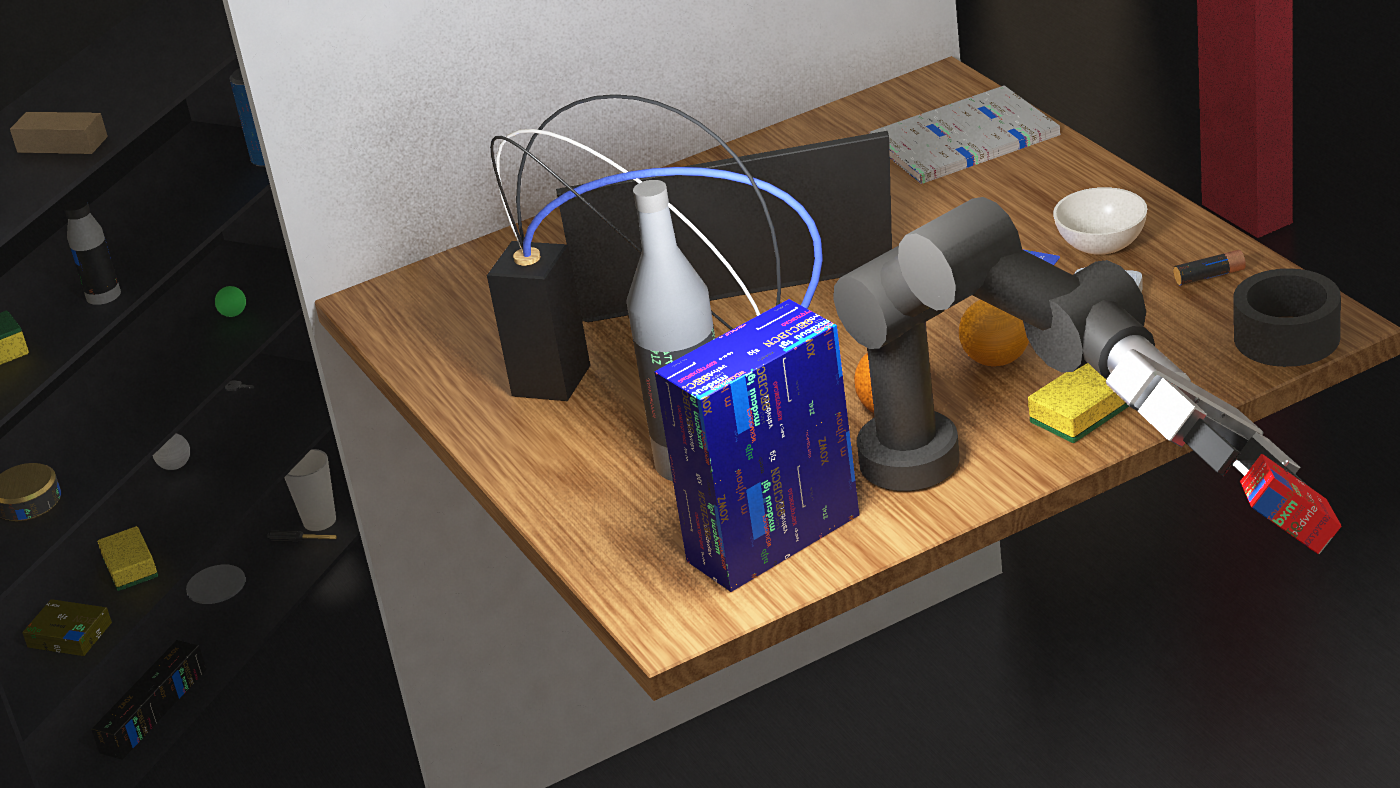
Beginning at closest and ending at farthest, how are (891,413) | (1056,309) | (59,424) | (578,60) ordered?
(1056,309) → (891,413) → (578,60) → (59,424)

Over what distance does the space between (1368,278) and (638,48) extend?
1.626 m

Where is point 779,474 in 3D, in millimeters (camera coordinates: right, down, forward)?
(70, 71, 2252)

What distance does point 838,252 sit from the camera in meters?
2.653

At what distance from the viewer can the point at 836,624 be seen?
341.0 centimetres

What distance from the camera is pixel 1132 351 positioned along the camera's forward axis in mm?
2047

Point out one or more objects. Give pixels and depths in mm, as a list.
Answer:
- box (1290, 504): 1923 mm
- sponge (1074, 404): 2390 mm

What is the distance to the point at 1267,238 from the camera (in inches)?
163.26

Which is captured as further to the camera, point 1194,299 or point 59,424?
point 59,424

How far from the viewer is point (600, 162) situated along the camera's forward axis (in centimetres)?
289.5

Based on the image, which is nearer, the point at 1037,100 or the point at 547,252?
the point at 547,252

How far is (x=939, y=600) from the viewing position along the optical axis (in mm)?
3487

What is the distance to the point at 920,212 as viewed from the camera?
2.778 metres

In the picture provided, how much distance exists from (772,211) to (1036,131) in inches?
17.08

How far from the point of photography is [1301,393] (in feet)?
8.017

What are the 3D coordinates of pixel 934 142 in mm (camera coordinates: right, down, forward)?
(265, -284, 2879)

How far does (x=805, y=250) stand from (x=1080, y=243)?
284mm

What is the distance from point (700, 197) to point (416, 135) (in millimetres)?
386
